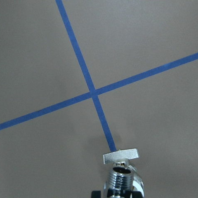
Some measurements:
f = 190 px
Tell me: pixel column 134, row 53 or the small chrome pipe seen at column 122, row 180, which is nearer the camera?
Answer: It's the small chrome pipe seen at column 122, row 180.
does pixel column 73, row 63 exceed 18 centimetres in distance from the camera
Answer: Yes
